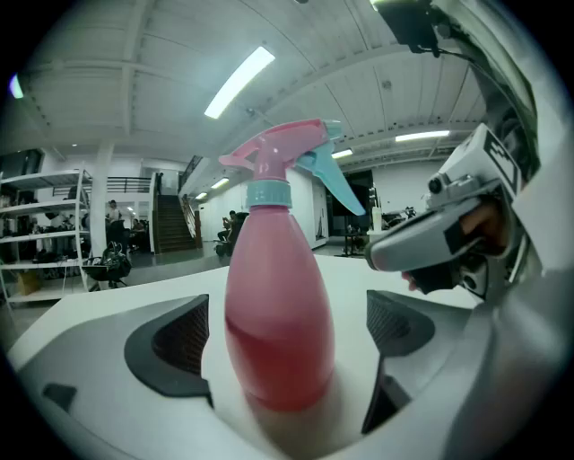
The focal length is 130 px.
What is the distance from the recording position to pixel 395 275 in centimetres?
36.7

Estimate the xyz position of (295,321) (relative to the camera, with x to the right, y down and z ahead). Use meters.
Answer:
(0.003, 0.043, 0.055)

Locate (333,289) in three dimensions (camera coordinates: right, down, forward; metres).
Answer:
(0.120, 0.166, 0.341)

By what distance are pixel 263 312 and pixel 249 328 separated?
0.01m

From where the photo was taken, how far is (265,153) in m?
0.08

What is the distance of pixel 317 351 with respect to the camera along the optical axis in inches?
2.20

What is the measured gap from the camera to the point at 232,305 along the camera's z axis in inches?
2.41

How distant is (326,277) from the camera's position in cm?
43.5

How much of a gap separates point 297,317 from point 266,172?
0.08 metres

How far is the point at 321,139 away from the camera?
4.08 inches

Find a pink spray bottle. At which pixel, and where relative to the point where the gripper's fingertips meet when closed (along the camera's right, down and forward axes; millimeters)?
[278,314], offset (-13, -14, -55)

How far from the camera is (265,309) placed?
2.20 inches

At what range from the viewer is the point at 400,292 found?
0.876ft
